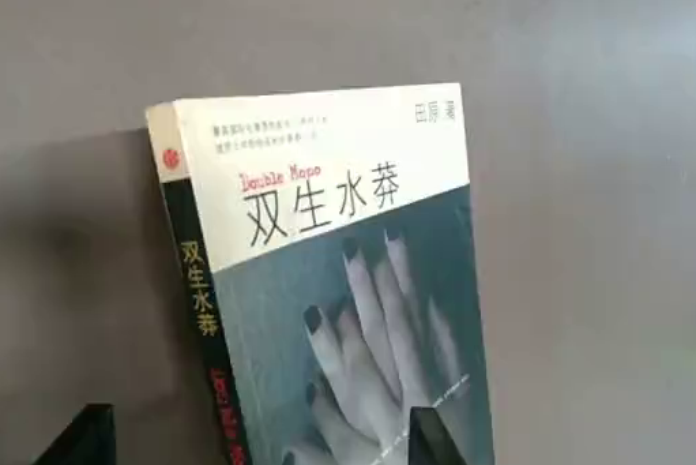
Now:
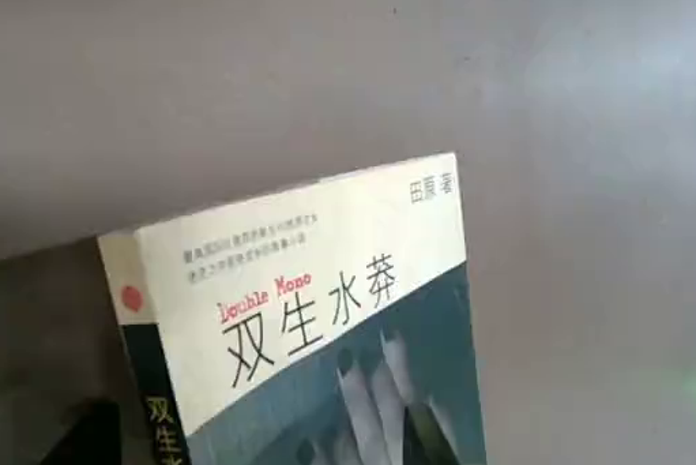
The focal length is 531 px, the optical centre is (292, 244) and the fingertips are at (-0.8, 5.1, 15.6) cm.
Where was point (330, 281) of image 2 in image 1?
[338, 176]
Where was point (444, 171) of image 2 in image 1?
[448, 98]
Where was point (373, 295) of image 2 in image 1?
[378, 197]
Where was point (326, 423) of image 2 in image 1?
[332, 297]
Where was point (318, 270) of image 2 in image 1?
[327, 165]
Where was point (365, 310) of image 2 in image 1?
[370, 208]
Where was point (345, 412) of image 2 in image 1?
[349, 292]
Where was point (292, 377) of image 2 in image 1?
[303, 251]
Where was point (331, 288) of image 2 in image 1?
[339, 183]
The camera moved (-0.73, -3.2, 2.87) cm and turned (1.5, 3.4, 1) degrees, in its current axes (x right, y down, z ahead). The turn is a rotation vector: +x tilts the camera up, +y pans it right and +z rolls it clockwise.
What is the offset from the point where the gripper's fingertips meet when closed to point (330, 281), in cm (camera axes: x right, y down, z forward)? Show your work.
Same point in image 1: (338, 176)
Lens distortion: small
Without the rotation = (338, 176) rotated by (-1.5, -3.4, -1) degrees = (305, 190)
Shift in y = 190 - 281 = -91 px
Pixels from centre = 190 - 244 = -54 px
Depth = (focal length · move down - pixels from centre · move ahead) / shift = (531 · (-3.2) - (-54) · 2.87) / (-91) = (-1699.2 - (-154.98)) / (-91) = -1544.22 / (-91) = 17.0 cm
Right of the camera = (x - centre x) · depth / focal length = (330 - 292) · 17.0 / 531 = 1.2 cm
Down from the camera = (y - centre y) · depth / focal length = (281 - 244) · 17.0 / 531 = 1.2 cm
From the fingertips = (right, down, depth) - fingertips = (1.2, 1.2, 17.0) - (-0.8, 5.1, 15.6) = (2.0, -3.9, 1.4) cm
Between the fingers? no
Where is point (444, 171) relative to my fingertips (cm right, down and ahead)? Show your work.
Same point in image 1: (448, 98)
Lens distortion: small
Without the rotation = (448, 98) rotated by (-1.5, -3.4, -1) degrees = (411, 113)
Shift in y = 113 - 171 = -58 px
Pixels from centre = 113 - 244 = -131 px
Depth = (focal length · move down - pixels from centre · move ahead) / shift = (531 · (-3.2) - (-131) · 2.87) / (-58) = (-1699.2 - (-375.97)) / (-58) = -1323.23 / (-58) = 22.8 cm
Right of the camera = (x - centre x) · depth / focal length = (444 - 292) · 22.8 / 531 = 6.5 cm
Down from the camera = (y - centre y) · depth / focal length = (171 - 244) · 22.8 / 531 = -3.1 cm
From the fingertips = (right, down, depth) - fingertips = (6.5, -3.1, 22.8) - (-0.8, 5.1, 15.6) = (7.3, -8.2, 7.2) cm
Between the fingers? no
